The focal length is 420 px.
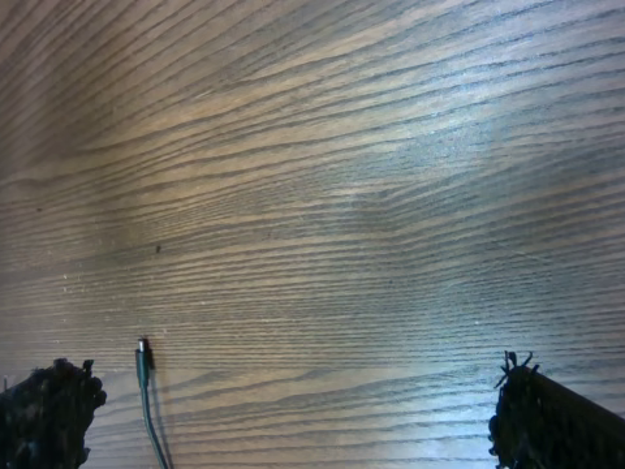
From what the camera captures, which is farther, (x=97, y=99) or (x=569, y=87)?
(x=97, y=99)

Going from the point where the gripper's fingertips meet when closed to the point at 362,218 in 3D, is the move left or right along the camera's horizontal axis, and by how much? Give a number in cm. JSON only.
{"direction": "right", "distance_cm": 2.7}

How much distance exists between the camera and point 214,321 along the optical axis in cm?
26.1

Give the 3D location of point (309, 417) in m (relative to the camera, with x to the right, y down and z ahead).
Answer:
(-0.002, 0.107, 0.248)

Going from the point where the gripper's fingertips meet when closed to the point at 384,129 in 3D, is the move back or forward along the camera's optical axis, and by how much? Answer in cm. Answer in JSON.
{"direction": "forward", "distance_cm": 9.9}

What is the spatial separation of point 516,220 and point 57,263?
1.014ft

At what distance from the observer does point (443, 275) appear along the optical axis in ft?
0.65

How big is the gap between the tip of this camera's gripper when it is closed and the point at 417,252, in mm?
121

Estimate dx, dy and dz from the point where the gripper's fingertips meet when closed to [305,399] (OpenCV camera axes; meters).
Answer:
(-0.001, 0.062, 0.152)

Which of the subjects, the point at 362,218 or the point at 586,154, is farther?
the point at 362,218

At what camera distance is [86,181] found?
0.28m

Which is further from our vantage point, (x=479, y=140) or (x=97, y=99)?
(x=97, y=99)

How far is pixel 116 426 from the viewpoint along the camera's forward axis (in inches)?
12.87

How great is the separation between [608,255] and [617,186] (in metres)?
0.03

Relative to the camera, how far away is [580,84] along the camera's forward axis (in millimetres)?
161

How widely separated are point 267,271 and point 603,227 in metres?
0.16

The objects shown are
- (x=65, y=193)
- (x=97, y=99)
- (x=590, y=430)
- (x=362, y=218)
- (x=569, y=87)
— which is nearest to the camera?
(x=590, y=430)

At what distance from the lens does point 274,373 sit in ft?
0.83

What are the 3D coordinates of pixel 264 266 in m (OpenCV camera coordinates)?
(-0.027, 0.018, 0.237)

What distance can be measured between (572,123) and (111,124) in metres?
0.25

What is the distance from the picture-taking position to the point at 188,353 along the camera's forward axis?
0.909 feet

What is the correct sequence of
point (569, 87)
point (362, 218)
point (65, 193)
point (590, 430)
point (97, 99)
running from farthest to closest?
point (65, 193) > point (97, 99) > point (362, 218) > point (569, 87) > point (590, 430)

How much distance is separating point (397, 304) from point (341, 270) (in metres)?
0.03

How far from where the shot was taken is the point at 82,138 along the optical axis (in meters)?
0.27

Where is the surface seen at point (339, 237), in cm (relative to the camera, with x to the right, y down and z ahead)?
(1.3, 0.2, 21.6)

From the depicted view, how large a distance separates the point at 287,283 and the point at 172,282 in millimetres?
83

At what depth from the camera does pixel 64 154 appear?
0.927ft
